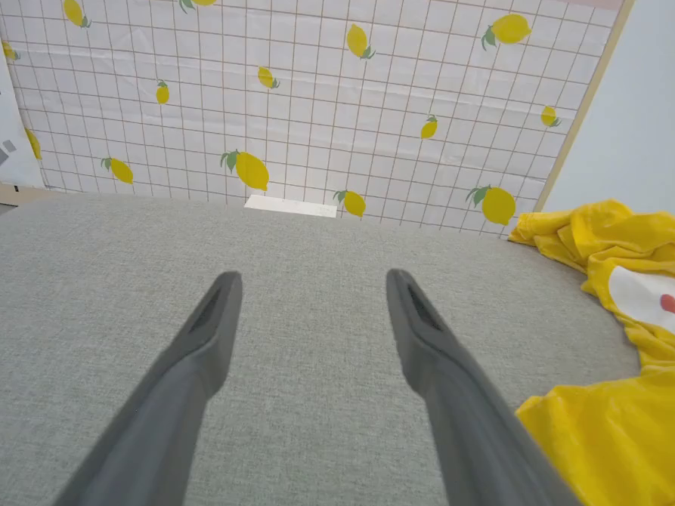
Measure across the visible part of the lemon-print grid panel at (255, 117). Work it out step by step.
Physical size: about 124.5 cm
Edge pixels: (22, 117), (583, 117)
Size in pixels = 583 - 22 = 561 px
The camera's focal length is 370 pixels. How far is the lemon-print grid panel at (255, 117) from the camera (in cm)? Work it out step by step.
Distance = focal length * physical size / size in pixels = 370 * 124.5 / 561 = 82.1 cm
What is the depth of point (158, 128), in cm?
84.8
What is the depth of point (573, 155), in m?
0.928
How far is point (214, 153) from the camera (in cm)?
86.5
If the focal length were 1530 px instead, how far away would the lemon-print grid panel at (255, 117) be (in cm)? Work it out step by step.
Distance = focal length * physical size / size in pixels = 1530 * 124.5 / 561 = 339.5 cm
